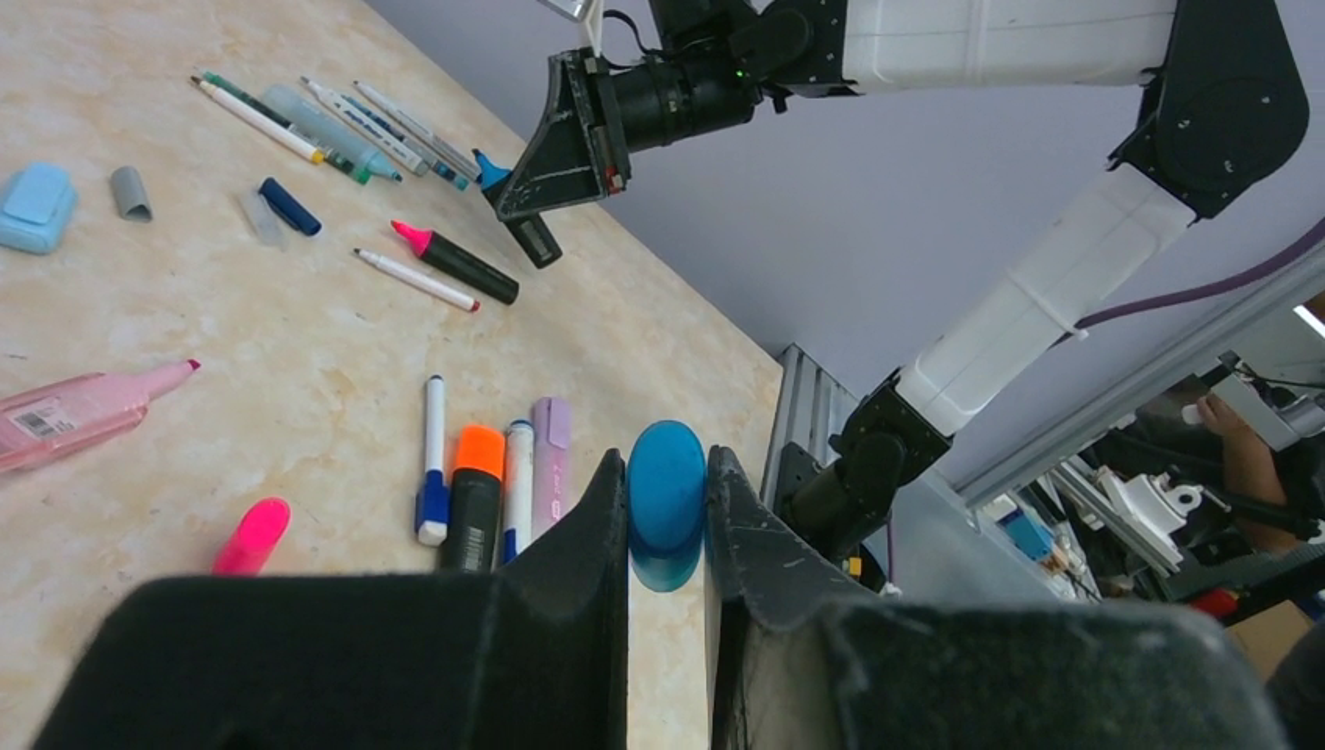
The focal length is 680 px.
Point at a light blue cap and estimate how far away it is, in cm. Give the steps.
Pixel: (664, 469)
Edge pixels: (666, 421), (666, 591)
Size in the image = 591 − 421 = 170 px
True size ≈ 3.2 cm
Depth = focal length × true size / size in the image = 680 × 3.2 / 170 = 12.8 cm
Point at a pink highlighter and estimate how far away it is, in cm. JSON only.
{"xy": [75, 413], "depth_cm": 25.6}
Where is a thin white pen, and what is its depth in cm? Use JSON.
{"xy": [378, 261], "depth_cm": 43.9}
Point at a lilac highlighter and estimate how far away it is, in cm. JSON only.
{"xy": [549, 410], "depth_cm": 43.5}
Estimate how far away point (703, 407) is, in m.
0.60
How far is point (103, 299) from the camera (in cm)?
30.7
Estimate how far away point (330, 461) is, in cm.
32.9
